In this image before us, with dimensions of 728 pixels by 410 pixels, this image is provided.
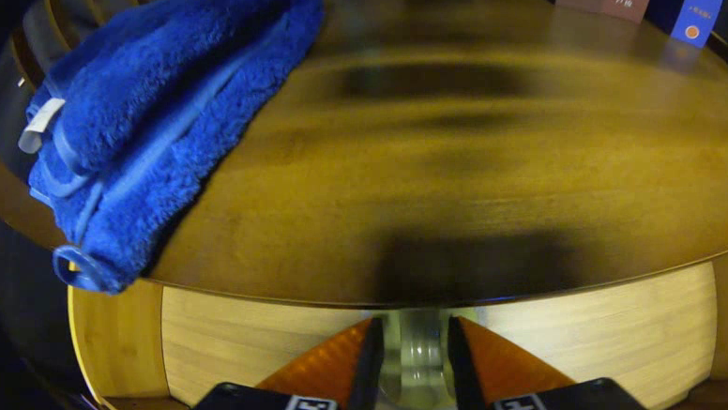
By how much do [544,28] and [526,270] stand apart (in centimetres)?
14.9

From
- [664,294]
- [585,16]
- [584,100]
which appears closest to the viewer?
[664,294]

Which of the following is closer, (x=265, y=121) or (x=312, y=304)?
(x=312, y=304)

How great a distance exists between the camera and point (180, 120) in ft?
0.338

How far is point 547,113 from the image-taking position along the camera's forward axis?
0.095 meters

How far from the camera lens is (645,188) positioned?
7.2 centimetres

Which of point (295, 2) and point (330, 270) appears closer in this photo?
point (330, 270)

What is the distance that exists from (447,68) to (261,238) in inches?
4.23

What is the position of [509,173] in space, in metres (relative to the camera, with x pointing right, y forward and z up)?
(0.045, 0.088, 0.012)

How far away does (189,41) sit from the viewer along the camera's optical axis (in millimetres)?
89

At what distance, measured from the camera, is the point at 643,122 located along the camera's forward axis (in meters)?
0.082

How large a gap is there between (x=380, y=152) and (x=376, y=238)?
34mm

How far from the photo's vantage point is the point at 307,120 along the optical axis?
0.392ft

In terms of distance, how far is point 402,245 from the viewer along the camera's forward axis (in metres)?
0.088

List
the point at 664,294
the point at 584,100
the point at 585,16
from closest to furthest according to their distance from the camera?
the point at 664,294 < the point at 584,100 < the point at 585,16

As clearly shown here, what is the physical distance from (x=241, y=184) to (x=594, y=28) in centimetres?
21.1

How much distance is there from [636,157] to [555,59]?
2.63 inches

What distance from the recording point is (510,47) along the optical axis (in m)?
0.116

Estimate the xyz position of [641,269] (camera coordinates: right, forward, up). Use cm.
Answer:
(8.2, 6.2, -2.4)

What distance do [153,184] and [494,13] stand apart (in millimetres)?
196

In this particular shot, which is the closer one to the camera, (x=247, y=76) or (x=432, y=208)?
(x=432, y=208)

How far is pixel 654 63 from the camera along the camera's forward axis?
9.2 centimetres

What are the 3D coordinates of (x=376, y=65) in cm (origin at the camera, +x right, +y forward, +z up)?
(0.3, 12.7, 7.3)
